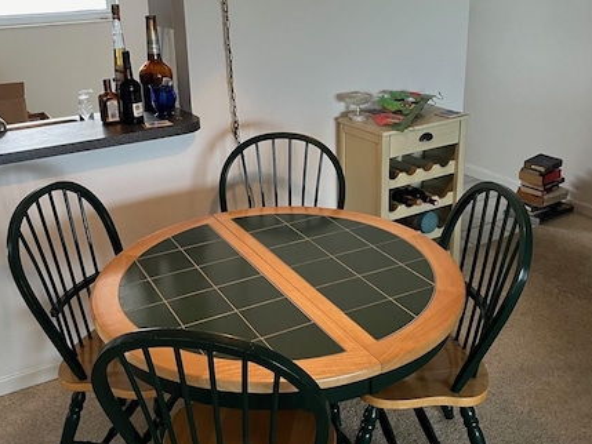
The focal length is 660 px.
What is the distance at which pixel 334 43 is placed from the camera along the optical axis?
2828 millimetres

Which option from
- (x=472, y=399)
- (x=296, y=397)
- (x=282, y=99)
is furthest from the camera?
(x=282, y=99)

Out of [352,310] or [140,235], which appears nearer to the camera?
[352,310]

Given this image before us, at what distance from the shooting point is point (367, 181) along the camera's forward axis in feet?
9.51

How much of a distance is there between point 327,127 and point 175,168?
735mm

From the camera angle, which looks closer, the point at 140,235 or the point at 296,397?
the point at 296,397

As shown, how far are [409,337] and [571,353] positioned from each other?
4.74 ft

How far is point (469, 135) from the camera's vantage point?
186 inches

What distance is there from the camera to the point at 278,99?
277cm

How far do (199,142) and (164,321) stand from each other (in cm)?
114

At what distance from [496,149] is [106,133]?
3.02m

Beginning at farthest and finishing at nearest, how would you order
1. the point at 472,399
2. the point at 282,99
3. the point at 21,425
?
the point at 282,99 → the point at 21,425 → the point at 472,399

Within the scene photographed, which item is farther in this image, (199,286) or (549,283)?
(549,283)

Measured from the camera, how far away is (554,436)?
2263mm

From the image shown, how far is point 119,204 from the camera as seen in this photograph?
8.33ft

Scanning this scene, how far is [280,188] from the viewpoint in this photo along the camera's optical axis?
9.56 feet

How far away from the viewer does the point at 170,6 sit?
2.53 meters

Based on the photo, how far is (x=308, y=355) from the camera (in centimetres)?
150

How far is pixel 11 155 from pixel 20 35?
2339 millimetres

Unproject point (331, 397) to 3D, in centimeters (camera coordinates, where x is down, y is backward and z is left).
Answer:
(38, -147, -8)

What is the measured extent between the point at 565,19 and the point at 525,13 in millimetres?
287

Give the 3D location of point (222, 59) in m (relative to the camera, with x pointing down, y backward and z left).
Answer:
(-0.65, -2.59, 0.29)

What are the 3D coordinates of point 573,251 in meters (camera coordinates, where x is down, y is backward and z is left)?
(0.15, -3.60, -1.47)
